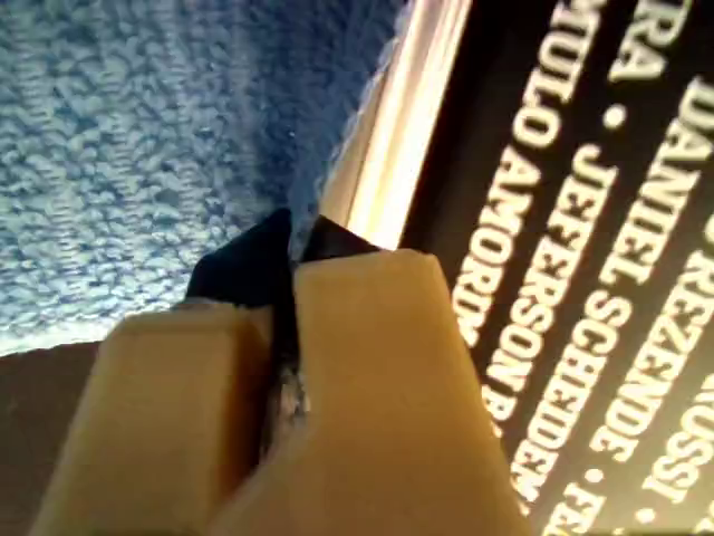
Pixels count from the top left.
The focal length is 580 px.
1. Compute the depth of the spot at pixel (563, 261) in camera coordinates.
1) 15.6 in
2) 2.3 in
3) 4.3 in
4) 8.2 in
1
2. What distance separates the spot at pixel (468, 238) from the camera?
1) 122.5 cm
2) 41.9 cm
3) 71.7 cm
2
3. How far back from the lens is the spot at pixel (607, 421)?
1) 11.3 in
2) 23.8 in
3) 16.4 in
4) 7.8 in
3
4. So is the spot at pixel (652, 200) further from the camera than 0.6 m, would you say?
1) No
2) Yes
1
